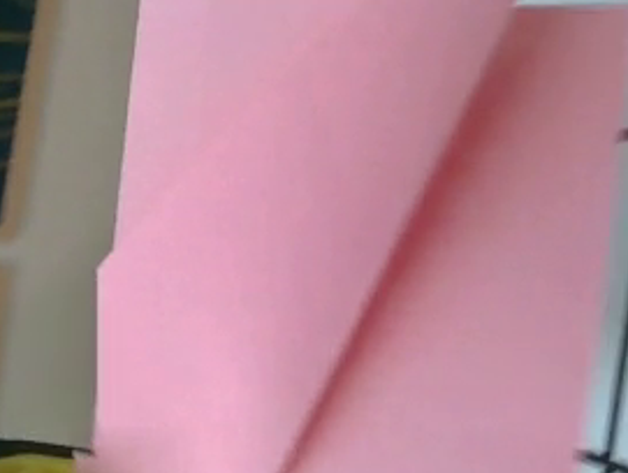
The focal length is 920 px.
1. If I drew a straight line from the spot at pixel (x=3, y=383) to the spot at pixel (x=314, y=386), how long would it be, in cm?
Approx. 62 centimeters
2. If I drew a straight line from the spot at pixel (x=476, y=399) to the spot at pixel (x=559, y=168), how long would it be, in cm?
Approx. 4 centimeters
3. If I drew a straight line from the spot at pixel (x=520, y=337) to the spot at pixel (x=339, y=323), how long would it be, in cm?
Approx. 3 centimeters
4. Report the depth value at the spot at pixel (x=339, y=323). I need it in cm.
Approx. 16 centimeters
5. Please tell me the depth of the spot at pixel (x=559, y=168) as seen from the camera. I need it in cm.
Approx. 15 centimeters
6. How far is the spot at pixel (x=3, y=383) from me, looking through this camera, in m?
Approx. 0.72 meters
